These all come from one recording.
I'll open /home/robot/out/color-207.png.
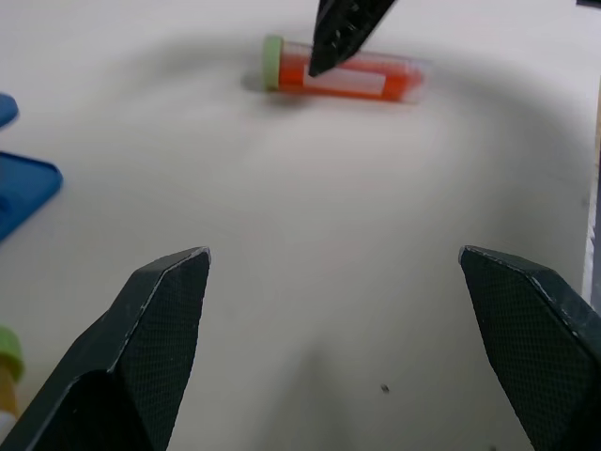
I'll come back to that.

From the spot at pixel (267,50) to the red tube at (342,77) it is 0.053 meters.
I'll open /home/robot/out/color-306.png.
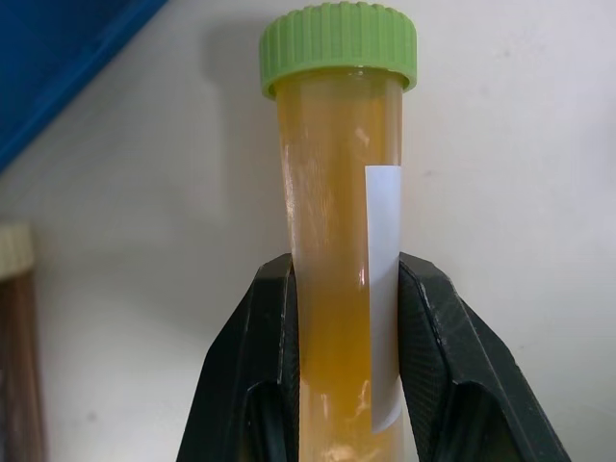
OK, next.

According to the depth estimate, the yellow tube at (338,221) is 0.077 meters from the camera.
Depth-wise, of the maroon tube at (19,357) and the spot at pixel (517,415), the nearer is the spot at pixel (517,415).
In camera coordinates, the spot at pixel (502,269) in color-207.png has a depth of 0.081 meters.
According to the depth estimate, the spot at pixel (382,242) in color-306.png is 0.079 meters from the camera.
